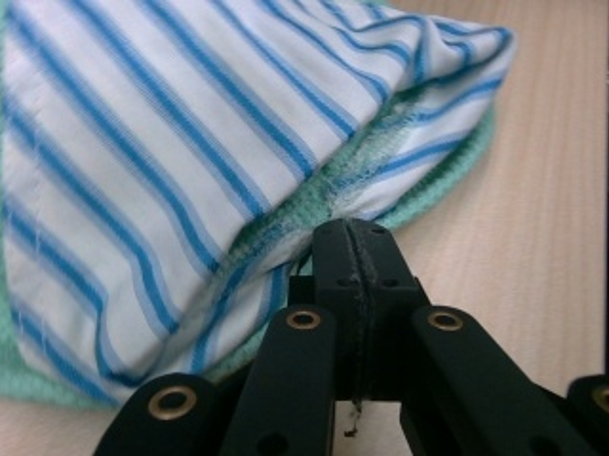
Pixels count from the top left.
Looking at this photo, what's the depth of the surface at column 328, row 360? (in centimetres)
6.1cm
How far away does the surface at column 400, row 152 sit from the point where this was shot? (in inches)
5.1in
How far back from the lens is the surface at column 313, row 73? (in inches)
4.1in
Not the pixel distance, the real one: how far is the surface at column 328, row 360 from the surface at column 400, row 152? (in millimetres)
86mm
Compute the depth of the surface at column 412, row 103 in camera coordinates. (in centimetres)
13.8cm
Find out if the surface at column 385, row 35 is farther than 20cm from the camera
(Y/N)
N
